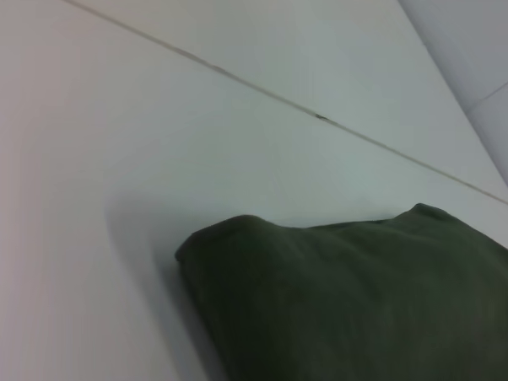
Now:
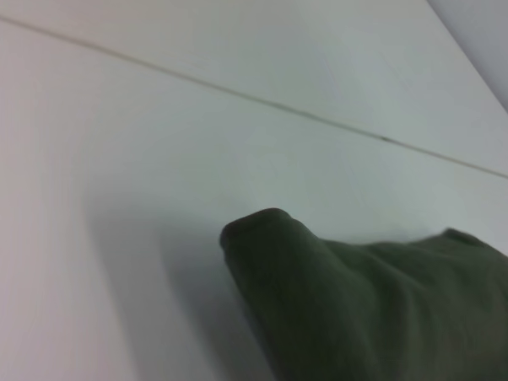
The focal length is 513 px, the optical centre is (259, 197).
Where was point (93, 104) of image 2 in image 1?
out of view
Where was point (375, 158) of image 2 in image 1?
[303, 135]
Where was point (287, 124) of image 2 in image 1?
[191, 75]
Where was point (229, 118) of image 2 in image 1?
[104, 50]
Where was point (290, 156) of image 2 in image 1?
[186, 110]
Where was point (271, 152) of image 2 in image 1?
[158, 100]
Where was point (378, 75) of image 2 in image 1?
[325, 51]
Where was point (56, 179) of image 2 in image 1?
out of view
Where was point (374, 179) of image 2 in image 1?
[297, 157]
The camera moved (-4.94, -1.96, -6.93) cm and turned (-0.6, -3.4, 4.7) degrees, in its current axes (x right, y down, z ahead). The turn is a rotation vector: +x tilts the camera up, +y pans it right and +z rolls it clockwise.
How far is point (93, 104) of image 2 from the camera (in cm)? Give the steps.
Match in image 1: out of view, so can't triangulate
Depth: about 26.4 cm
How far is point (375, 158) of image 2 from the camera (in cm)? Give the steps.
Match in image 1: (303, 135)
Lens distortion: small
Corrected for the turn = (303, 135) rotated by (0.6, 3.4, -4.7) degrees = (328, 124)
Parallax in x = 328 - 375 = -47 px
Pixels from centre = 328 - 259 = 69 px
Depth = (focal length * move right - pixels from centre * move ahead) / parallax = (513 * (-4.94) - 69 * (-6.93)) / (-47) = (-2534.22 - (-478.17)) / (-47) = -2056.05 / (-47) = 43.7 cm
